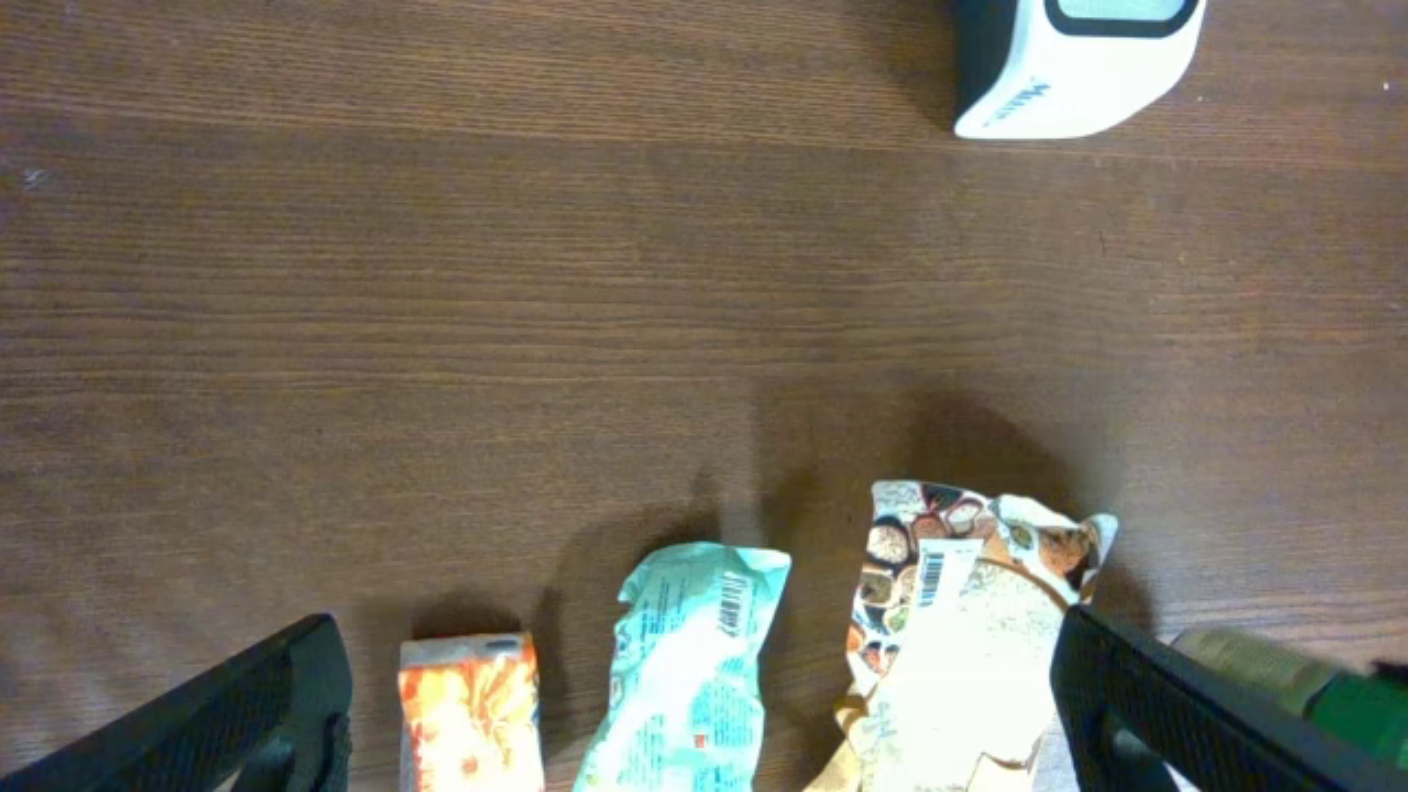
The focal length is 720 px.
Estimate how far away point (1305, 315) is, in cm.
40.0
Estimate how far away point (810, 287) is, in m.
0.331
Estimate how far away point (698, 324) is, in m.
0.320
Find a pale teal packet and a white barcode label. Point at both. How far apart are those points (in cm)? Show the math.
Pale teal packet: at (676, 740), depth ≈ 28.7 cm
White barcode label: at (735, 584), depth ≈ 29.0 cm
Difference across the image ≈ 6.7 cm
Depth difference = 29.0 − 28.7 = 0.3 cm
Straight-line distance = √(difference across the image² + depth difference²) = √(6.7² + 0.3²) = 6.7 cm
